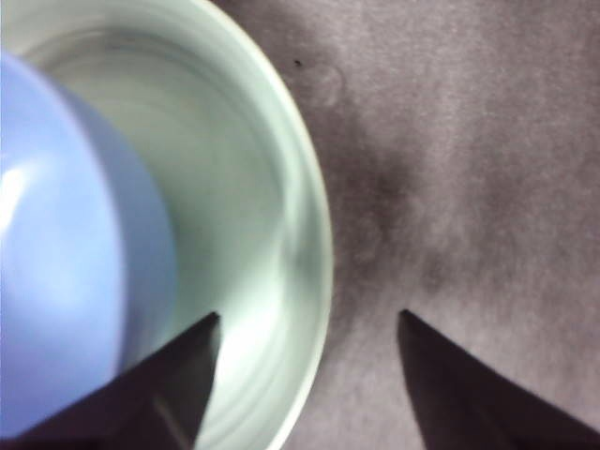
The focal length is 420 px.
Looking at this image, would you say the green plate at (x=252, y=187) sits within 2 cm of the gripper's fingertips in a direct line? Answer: No
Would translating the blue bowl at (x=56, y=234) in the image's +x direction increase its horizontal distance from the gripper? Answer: No
